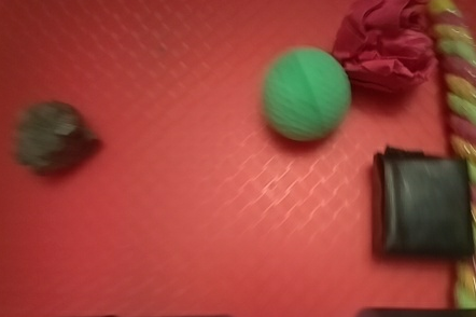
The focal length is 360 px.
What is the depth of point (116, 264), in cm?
17.6
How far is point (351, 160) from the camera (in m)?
0.185
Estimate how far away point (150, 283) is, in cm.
17.6
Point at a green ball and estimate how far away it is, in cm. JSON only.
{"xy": [307, 91], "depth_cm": 15.8}
